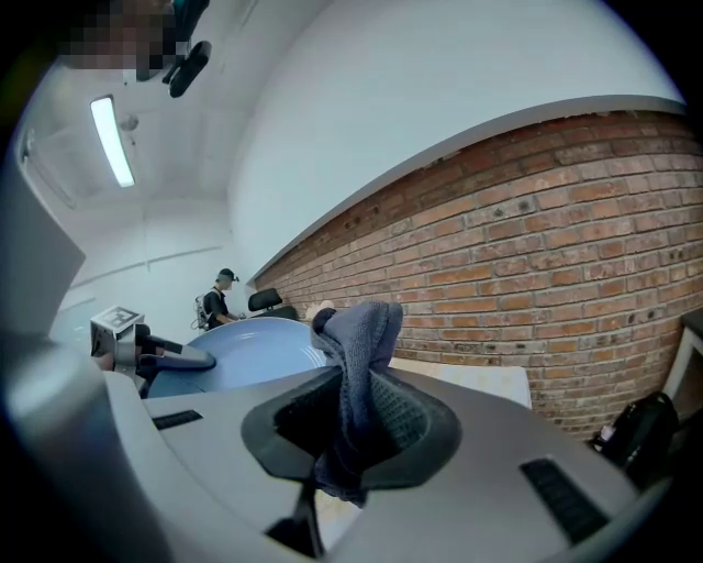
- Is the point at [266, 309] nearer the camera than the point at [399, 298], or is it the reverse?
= point at [399, 298]
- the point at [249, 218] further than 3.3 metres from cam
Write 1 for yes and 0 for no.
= 0
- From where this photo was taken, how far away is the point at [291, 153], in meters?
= 0.87
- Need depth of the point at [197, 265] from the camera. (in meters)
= 2.21
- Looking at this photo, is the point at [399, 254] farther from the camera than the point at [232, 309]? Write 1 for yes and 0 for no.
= 0
